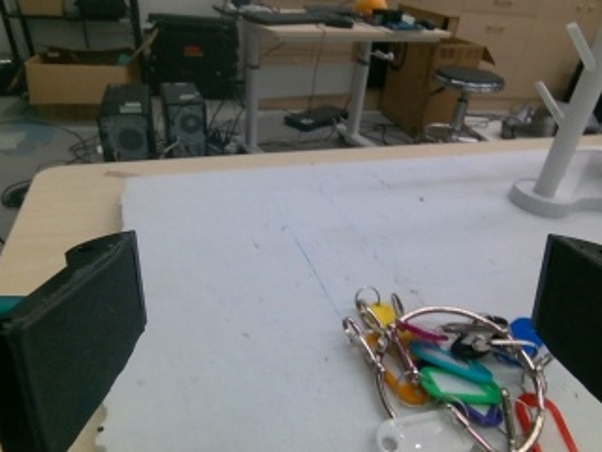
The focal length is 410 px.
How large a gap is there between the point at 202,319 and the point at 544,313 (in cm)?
19.1

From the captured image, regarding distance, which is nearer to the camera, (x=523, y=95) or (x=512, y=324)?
(x=512, y=324)

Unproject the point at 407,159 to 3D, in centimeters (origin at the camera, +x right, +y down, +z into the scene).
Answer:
(12.7, -8.0, 48.9)

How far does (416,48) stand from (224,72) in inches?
45.43

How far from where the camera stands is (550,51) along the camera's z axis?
275.8 centimetres

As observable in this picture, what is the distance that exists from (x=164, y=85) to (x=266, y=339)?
1.707m

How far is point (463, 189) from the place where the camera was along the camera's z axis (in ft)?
1.424

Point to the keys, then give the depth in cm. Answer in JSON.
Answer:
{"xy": [448, 371], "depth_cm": 21.7}

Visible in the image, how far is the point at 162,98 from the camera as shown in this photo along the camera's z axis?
1622mm

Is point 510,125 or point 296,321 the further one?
point 510,125

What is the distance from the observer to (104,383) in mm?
72

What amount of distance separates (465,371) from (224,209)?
22.3cm

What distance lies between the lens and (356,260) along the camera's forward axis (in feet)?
1.006

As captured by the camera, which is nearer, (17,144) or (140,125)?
(140,125)

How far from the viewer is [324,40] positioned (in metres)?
1.484

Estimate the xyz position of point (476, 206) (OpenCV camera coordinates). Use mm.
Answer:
(174, -20, 404)

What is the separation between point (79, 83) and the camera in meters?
2.107

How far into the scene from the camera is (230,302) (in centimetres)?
25.6
